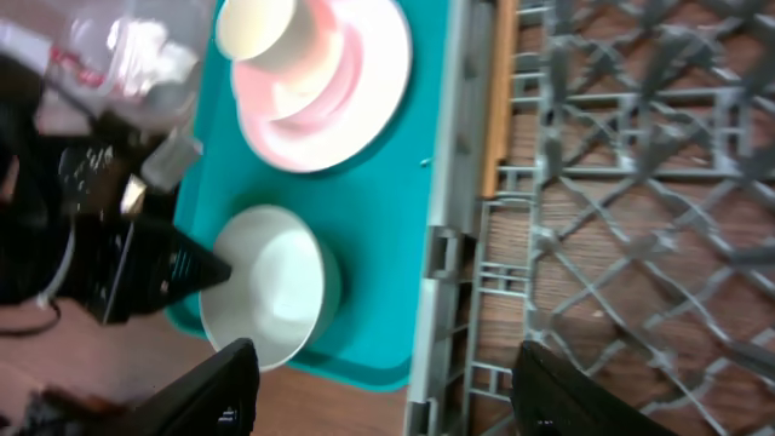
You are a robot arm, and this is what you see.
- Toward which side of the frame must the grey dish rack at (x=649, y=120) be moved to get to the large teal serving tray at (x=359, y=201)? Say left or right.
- Left
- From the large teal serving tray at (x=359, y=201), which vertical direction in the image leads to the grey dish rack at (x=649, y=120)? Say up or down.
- Up
